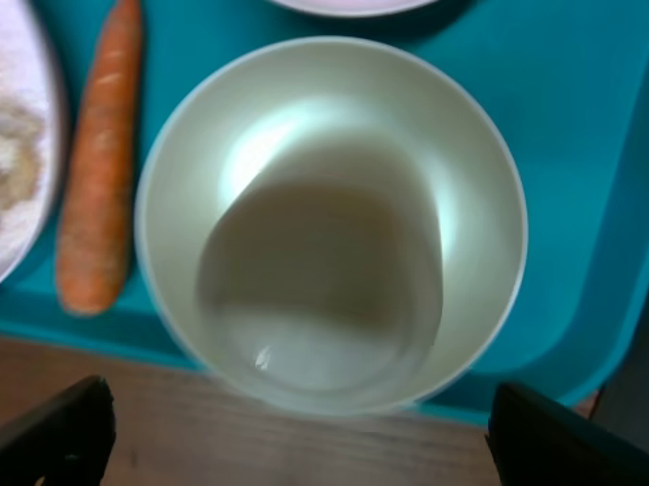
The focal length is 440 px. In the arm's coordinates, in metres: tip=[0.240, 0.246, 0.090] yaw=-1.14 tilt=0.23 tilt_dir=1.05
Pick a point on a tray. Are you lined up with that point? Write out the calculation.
Tray: at (588, 73)
Where the gripper would land: (332, 267)
Error right in the picture: about 0.091 m
Error up in the picture: about 0.078 m
Picture right, in the arm's axes = (cos(yaw), sin(yaw)) = (cos(-1.14), sin(-1.14)) = (0.418, -0.909)
Picture up, in the arm's axes = (-sin(yaw), cos(yaw)) = (0.909, 0.418)
Move = error right * picture right + error up * picture up = 0.091 * (0.418, -0.909) + 0.078 * (0.909, 0.418) = (0.109, -0.050) m
Target = tip + move = (0.240, 0.246) + (0.109, -0.050) = (0.349, 0.196) m
Distance to move = sqrt(0.109^2 + (-0.050)^2) = 0.120 m
Lined up (within 0.02 m)? 0.120 >= 0.02, so no
